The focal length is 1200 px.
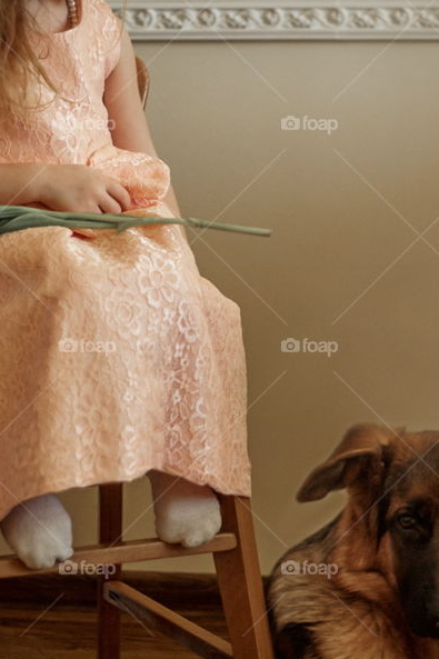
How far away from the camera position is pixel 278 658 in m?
1.60

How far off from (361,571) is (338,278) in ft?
2.02

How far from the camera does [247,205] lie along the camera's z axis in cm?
202

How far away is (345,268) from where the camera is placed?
203 cm

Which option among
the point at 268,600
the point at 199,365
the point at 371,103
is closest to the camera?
the point at 199,365

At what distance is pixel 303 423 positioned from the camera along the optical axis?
2078 millimetres

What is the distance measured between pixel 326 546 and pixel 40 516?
1.61 feet

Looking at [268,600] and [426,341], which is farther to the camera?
[426,341]

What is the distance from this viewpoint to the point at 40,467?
1.25m

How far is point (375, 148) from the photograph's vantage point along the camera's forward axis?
6.53ft

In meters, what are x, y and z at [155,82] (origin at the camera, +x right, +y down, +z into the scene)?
(-0.11, -0.42, 2.01)

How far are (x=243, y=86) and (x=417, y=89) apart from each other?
0.95 ft

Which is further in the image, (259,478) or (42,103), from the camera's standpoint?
(259,478)

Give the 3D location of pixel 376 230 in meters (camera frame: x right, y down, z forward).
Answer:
(0.26, -0.17, 2.02)

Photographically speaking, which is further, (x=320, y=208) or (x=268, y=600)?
(x=320, y=208)

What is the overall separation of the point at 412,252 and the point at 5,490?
97 cm

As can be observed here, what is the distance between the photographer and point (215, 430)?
1363 mm

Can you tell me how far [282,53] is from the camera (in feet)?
6.50

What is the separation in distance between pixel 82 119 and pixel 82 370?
0.41m

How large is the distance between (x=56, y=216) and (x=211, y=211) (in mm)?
711

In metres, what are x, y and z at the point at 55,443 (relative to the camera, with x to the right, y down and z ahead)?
(-0.17, 0.12, 1.25)

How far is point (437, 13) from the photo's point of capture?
6.38 feet

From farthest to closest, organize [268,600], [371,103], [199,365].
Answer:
[371,103] > [268,600] > [199,365]
